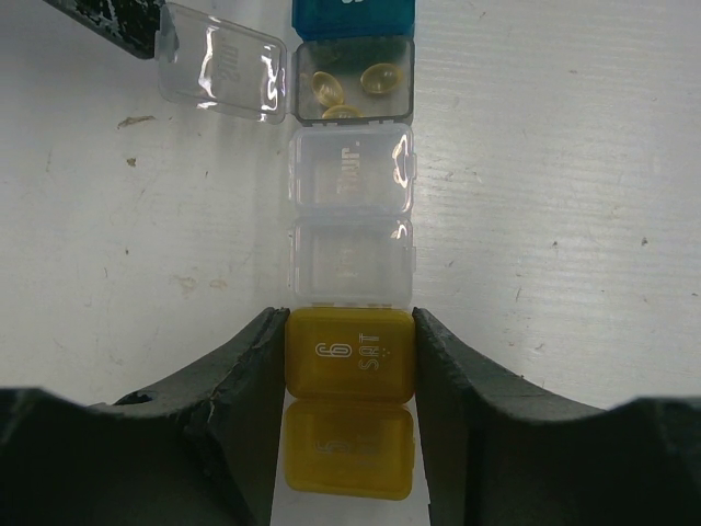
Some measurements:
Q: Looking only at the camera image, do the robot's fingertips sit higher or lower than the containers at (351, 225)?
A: Lower.
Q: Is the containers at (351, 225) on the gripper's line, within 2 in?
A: Yep.
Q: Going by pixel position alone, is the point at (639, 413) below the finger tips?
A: Yep.
